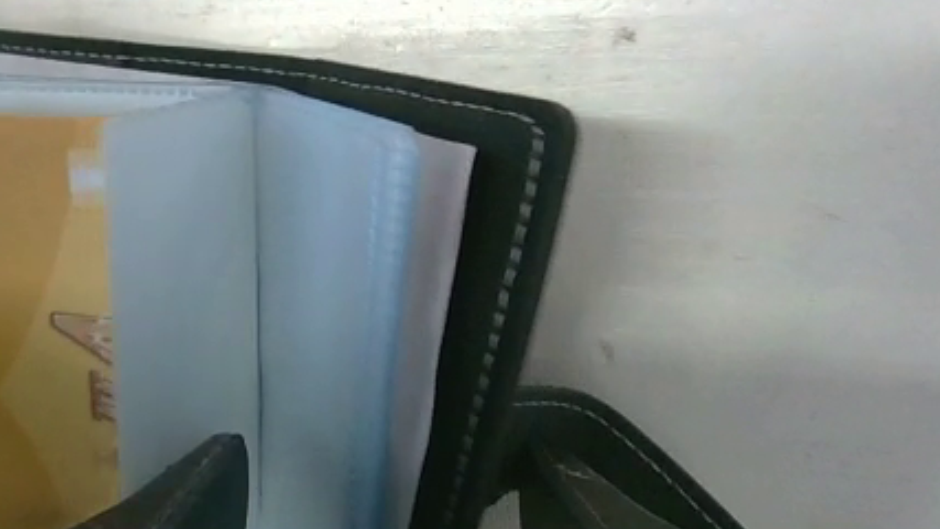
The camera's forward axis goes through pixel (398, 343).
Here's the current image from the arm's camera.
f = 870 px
Input: Tell me the coordinates of the gold credit card in the camera's frame of reference, where the axes are x right, y down, z forward, in cm.
Output: -6.4, -2.7, 14.5
